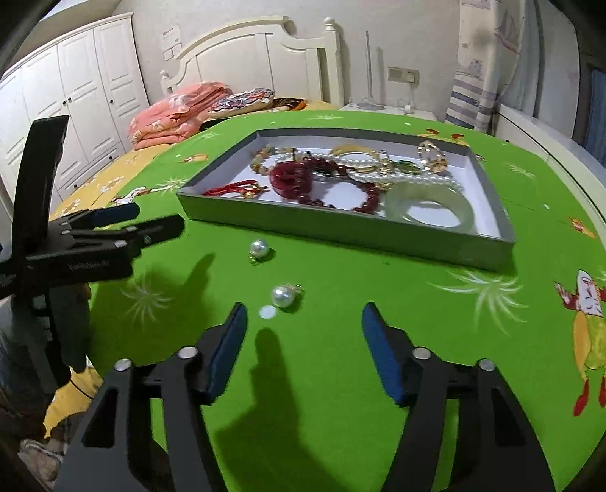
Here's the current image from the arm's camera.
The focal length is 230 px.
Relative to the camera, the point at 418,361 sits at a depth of 2.6 inches.
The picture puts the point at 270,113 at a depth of 20.3 inches.
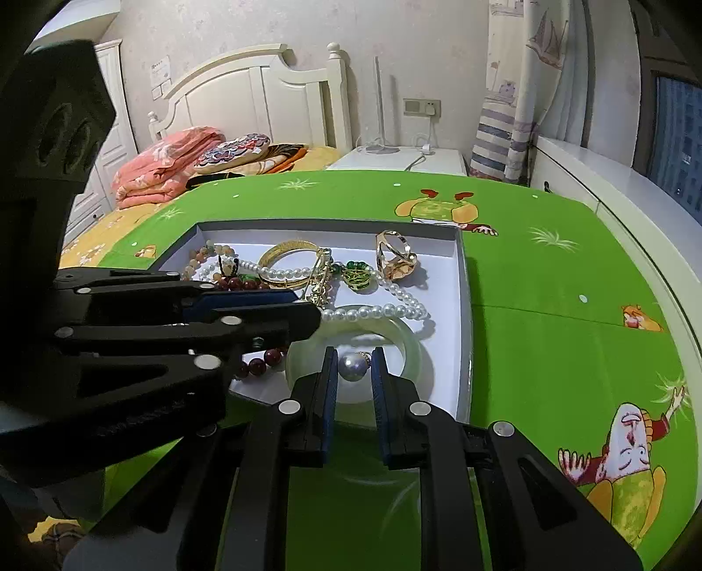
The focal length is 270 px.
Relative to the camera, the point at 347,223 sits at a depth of 9.4 inches.
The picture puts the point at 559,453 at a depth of 3.8 inches.
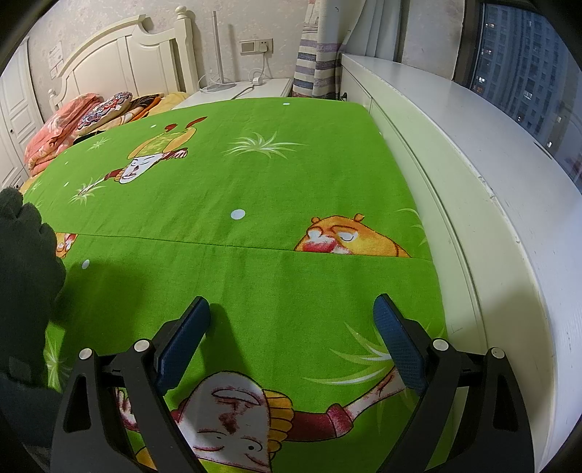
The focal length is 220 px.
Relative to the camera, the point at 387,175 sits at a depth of 7.2 inches.
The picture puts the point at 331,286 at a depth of 4.8 inches.
